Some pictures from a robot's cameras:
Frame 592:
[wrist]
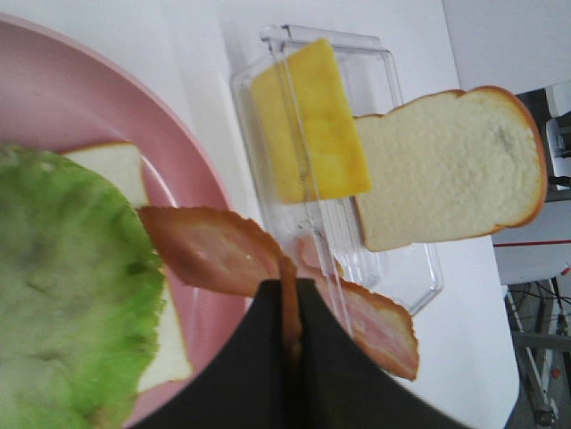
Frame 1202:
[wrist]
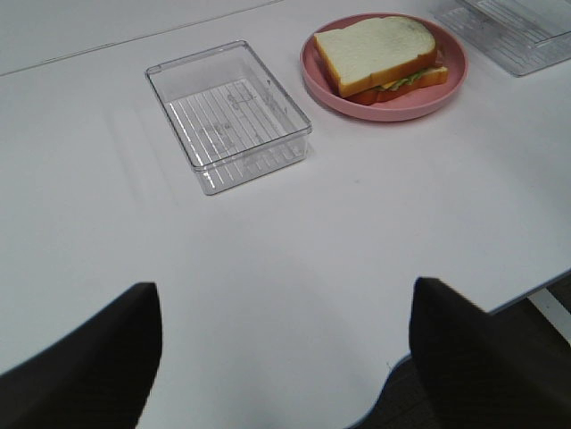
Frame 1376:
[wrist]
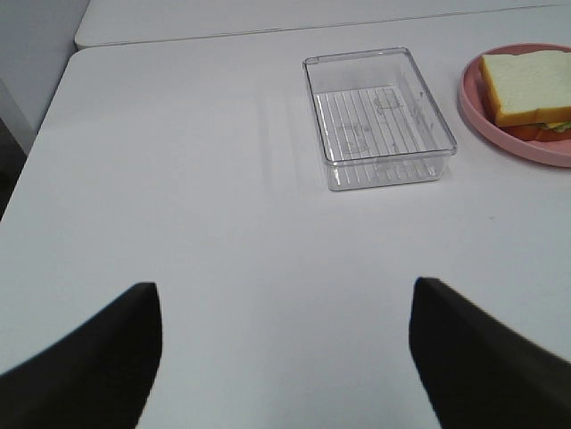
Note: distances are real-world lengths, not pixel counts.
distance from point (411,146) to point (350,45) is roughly 22.9 centimeters
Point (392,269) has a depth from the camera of 40.7 centimeters.
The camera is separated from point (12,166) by 59.1 centimeters.
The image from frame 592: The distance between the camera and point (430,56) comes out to 52.2 centimeters.
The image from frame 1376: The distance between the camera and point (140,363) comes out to 10.4 centimeters.
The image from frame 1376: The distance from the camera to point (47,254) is 43.6 centimeters.
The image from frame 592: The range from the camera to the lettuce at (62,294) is 16.3 centimeters.
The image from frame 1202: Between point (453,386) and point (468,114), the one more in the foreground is point (453,386).
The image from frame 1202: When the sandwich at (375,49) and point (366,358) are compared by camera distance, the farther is the sandwich at (375,49).
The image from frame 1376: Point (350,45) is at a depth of 66.0 centimeters.
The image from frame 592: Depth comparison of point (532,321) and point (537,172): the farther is point (532,321).
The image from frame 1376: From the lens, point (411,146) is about 51.2 centimeters away.
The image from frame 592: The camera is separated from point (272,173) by 27.4 centimeters.
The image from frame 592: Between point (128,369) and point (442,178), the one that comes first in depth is point (128,369).
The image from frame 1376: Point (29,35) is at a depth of 56.8 centimeters.
